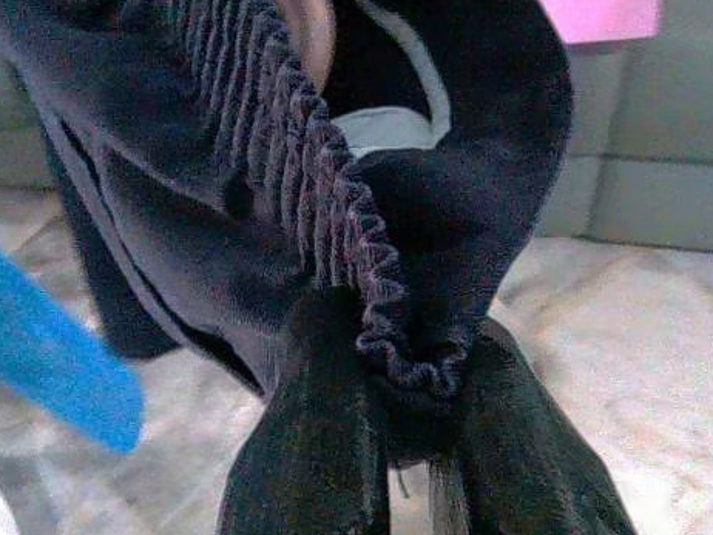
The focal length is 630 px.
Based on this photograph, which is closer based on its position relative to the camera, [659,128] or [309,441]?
[309,441]

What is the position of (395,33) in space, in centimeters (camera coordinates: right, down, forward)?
(0.9, -5.5, 14.8)

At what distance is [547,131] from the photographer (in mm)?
111

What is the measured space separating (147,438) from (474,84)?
2.965ft

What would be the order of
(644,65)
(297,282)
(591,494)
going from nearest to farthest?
1. (591,494)
2. (297,282)
3. (644,65)

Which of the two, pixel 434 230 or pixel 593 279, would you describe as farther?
pixel 593 279

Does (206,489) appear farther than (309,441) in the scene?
Yes

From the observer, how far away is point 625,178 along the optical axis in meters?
0.911

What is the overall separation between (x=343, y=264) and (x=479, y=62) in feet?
0.222

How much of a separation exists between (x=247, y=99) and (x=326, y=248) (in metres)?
0.040

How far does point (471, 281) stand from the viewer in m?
0.084

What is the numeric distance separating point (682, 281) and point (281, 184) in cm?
101.9

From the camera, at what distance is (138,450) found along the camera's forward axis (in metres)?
0.904

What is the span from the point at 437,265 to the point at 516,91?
0.053m

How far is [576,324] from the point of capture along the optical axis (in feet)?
3.133

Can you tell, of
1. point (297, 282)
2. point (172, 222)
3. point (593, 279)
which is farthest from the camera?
point (593, 279)

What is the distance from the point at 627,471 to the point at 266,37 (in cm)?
83.5

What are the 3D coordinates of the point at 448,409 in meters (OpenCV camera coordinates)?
(0.010, 0.016, 0.071)

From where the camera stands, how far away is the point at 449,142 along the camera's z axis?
12.7 centimetres

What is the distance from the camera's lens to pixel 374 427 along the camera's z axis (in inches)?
2.56

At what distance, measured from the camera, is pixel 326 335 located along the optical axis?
0.250 ft

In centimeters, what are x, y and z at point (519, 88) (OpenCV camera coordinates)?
(3.2, -3.5, 12.2)

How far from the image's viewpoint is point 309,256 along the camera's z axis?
0.334ft
